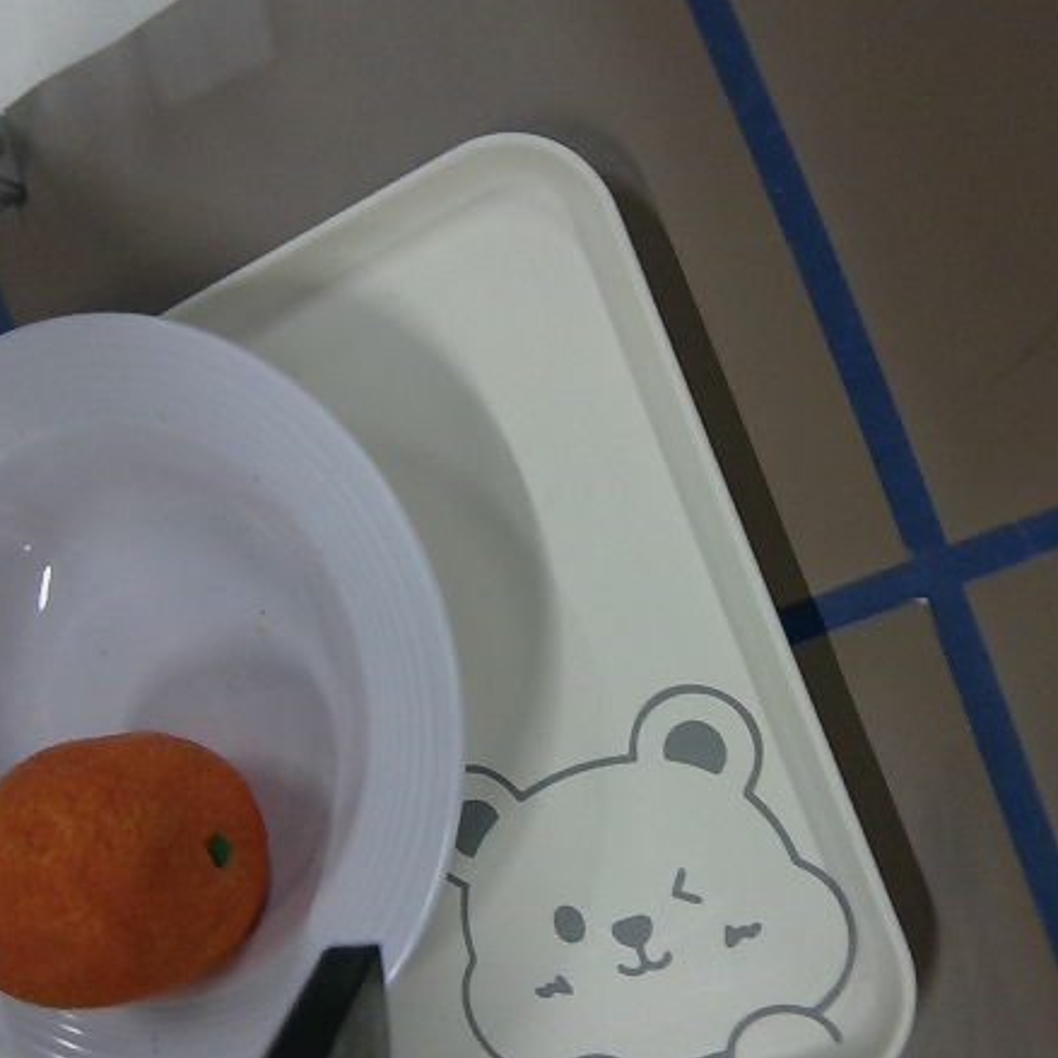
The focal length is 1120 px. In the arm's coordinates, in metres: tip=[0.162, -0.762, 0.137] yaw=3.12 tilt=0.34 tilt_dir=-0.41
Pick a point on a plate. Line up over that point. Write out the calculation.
Plate: pixel (126, 533)
Where the gripper would land: (843, 794)
Error right in the picture ≈ -0.212 m
Error up in the picture ≈ 0.072 m
Picture right, in the arm's axes = (cos(yaw), sin(yaw)) = (cos(3.12), sin(3.12)) = (-1.000, 0.022)
Picture up, in the arm's axes = (-sin(yaw), cos(yaw)) = (-0.022, -1.000)
Move = error right * picture right + error up * picture up = -0.212 * (-1.000, 0.022) + 0.072 * (-0.022, -1.000) = (0.210, -0.077) m
Target = tip + move = (0.162, -0.762) + (0.210, -0.077) = (0.372, -0.839) m
Length of the move = sqrt(0.210^2 + (-0.077)^2) = 0.224 m
Lined up before moving (within 0.02 m)? 0.224 >= 0.02, so no
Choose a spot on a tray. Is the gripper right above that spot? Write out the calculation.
Tray: pixel (661, 950)
Where the gripper would land: (843, 794)
Error right in the picture ≈ -0.050 m
Error up in the picture ≈ -0.045 m
Picture right, in the arm's axes = (cos(yaw), sin(yaw)) = (cos(3.12), sin(3.12)) = (-1.000, 0.022)
Picture up, in the arm's axes = (-sin(yaw), cos(yaw)) = (-0.022, -1.000)
Move = error right * picture right + error up * picture up = -0.050 * (-1.000, 0.022) + (-0.045) * (-0.022, -1.000) = (0.051, 0.044) m
Target = tip + move = (0.162, -0.762) + (0.051, 0.044) = (0.213, -0.718) m
Length of the move = sqrt(0.051^2 + 0.044^2) = 0.067 m
Lined up (within 0.02 m)? 0.067 >= 0.02, so no
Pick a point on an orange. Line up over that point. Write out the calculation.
Orange: pixel (109, 866)
Where the gripper would land: (843, 794)
Error right in the picture ≈ -0.174 m
Error up in the picture ≈ -0.014 m
Picture right, in the arm's axes = (cos(yaw), sin(yaw)) = (cos(3.12), sin(3.12)) = (-1.000, 0.022)
Picture up, in the arm's axes = (-sin(yaw), cos(yaw)) = (-0.022, -1.000)
Move = error right * picture right + error up * picture up = -0.174 * (-1.000, 0.022) + (-0.014) * (-0.022, -1.000) = (0.174, 0.010) m
Target = tip + move = (0.162, -0.762) + (0.174, 0.010) = (0.336, -0.752) m
Length of the move = sqrt(0.174^2 + 0.010^2) = 0.174 m
Lined up before moving (within 0.02 m)? 0.174 >= 0.02, so no
